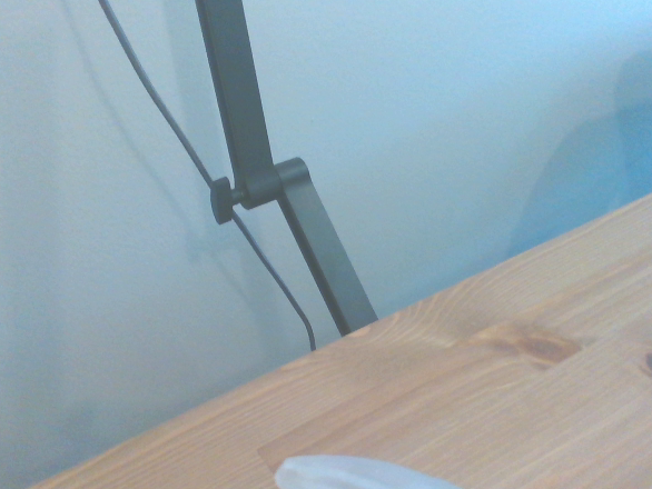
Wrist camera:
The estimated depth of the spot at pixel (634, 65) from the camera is 36 inches.
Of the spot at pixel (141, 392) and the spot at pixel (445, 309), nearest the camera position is the spot at pixel (445, 309).
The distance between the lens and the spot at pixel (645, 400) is 15 inches.
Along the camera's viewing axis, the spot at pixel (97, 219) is 24 inches out.
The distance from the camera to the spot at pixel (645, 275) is 18 inches.
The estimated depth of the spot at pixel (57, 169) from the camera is 22 inches.
